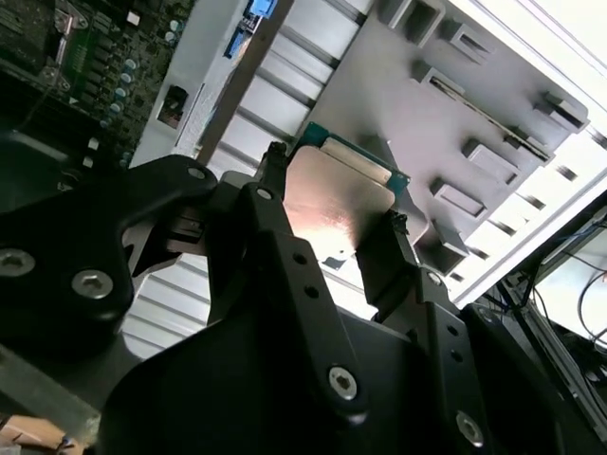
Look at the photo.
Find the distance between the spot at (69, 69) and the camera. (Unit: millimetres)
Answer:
308 mm
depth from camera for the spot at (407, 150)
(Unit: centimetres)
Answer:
35.7 cm
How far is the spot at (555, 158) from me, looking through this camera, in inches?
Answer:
14.4 in
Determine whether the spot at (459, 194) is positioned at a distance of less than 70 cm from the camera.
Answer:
yes
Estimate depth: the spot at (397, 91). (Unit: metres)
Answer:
0.328 m
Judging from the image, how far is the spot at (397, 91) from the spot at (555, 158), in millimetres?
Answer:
176 mm
